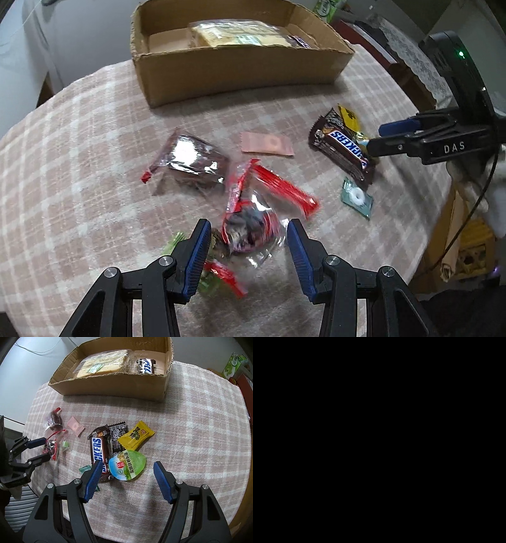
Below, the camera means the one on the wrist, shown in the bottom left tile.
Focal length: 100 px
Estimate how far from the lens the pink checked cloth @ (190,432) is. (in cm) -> The camera is 12.9 centimetres from the pink checked cloth @ (190,432).
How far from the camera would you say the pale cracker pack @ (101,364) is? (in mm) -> Estimated at 145 millimetres.
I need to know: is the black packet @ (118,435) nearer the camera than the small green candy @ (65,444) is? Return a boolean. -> True
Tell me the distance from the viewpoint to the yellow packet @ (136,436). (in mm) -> Roughly 135 millimetres.
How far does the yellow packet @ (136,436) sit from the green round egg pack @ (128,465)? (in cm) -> It comes to 4.0 centimetres.
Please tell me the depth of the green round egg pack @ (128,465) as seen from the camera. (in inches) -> Maybe 4.9 inches.
